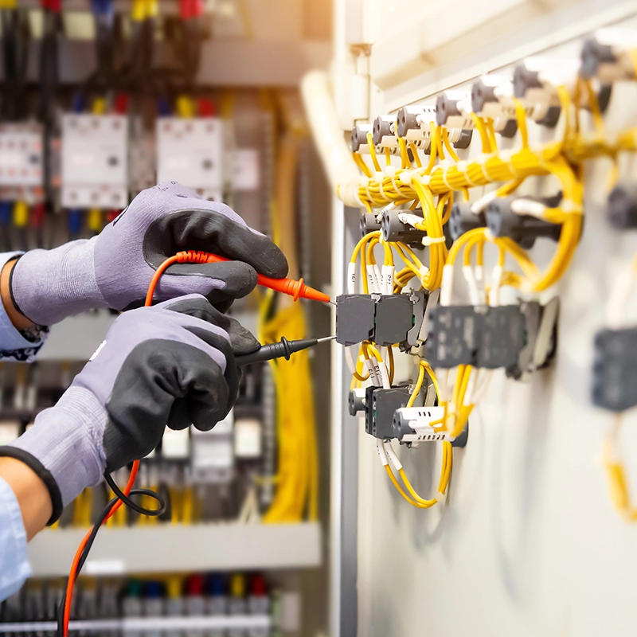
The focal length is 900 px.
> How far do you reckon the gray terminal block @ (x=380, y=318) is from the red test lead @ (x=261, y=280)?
11.2 cm
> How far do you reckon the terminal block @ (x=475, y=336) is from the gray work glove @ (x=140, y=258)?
32.6 cm
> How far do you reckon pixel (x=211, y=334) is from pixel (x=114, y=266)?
14.1 cm
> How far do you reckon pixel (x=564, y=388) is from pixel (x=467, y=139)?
21.1 cm
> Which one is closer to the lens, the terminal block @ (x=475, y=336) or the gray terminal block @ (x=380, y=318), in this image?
The terminal block
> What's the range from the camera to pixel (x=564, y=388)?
57.5 cm
